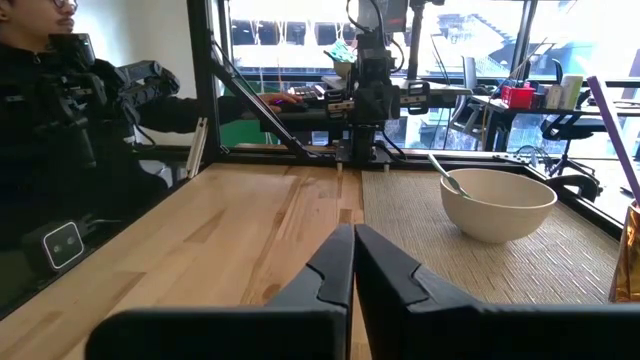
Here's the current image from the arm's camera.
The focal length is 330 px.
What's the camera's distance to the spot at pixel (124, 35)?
approximately 275.3 cm
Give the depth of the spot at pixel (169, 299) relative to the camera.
approximately 35.0 cm
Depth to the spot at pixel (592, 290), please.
approximately 37.0 cm
